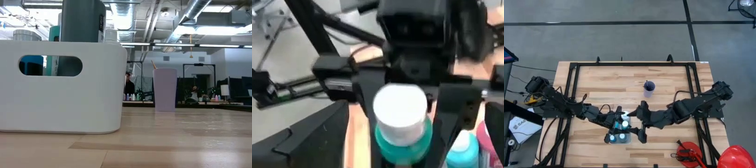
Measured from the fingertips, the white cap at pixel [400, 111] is 0.3 inches away.
